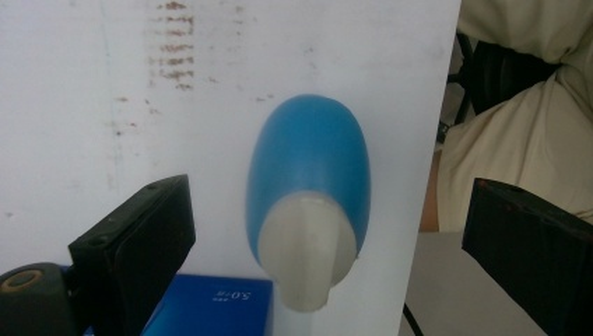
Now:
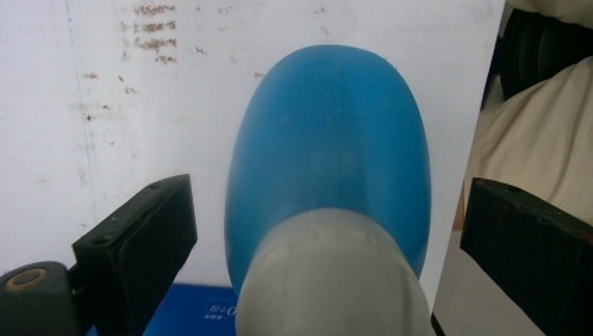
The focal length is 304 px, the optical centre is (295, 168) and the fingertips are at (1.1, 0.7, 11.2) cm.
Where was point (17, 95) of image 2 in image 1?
[60, 115]
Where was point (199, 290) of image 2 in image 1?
[205, 279]
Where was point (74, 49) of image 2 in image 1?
[110, 78]
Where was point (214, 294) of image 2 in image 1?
[219, 283]
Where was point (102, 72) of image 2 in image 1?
[132, 96]
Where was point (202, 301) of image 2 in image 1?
[209, 288]
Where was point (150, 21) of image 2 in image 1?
[173, 57]
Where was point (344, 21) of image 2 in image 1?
[328, 59]
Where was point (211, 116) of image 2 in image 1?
[221, 133]
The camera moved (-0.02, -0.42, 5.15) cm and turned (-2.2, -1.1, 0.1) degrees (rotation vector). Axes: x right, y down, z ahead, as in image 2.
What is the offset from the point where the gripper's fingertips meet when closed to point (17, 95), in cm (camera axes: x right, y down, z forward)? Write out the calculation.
Match in image 1: (60, 115)
Lens distortion: small
Corrected for the turn = (60, 115) rotated by (2.2, 1.1, -0.1) degrees = (67, 104)
Shift in x = 67 - 17 = 50 px
Pixels from centre = 67 - 295 = -228 px
Depth = (focal length * move right - pixels from centre * move ahead) / shift = (304 * (-0.02) - (-228) * 5.15) / 50 = (-6.08 - (-1174.2)) / 50 = 1168.12 / 50 = 23.4 cm
Right of the camera ≈ -21.6 cm
Down from the camera ≈ -5.6 cm
From the fingertips = (right, down, depth) - fingertips = (-21.6, -5.6, 23.4) - (1.1, 0.7, 11.2) = (-22.7, -6.3, 12.2) cm
If I closed now, would that point be between the fingertips? no
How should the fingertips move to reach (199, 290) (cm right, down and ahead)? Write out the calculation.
Match in image 1: (205, 279)
Lens distortion: small
Corrected for the turn = (205, 279) rotated by (2.2, 1.1, -0.1) degrees = (213, 266)
Shift in y = 266 - 290 = -24 px
Pixels from centre = 266 - 168 = 98 px
Depth = (focal length * move down - pixels from centre * move ahead) / shift = (304 * (-0.42) - 98 * 5.15) / (-24) = (-127.68 - 504.7) / (-24) = -632.38 / (-24) = 26.3 cm
Right of the camera = (x - centre x) * depth / focal length = (199 - 295) * 26.3 / 304 = -8.3 cm
Down from the camera = (y - centre y) * depth / focal length = (290 - 168) * 26.3 / 304 = 10.6 cm
From the fingertips = (right, down, depth) - fingertips = (-8.3, 10.6, 26.3) - (1.1, 0.7, 11.2) = (-9.4, 9.9, 15.1) cm
If I closed now, would that point be between the fingertips? no
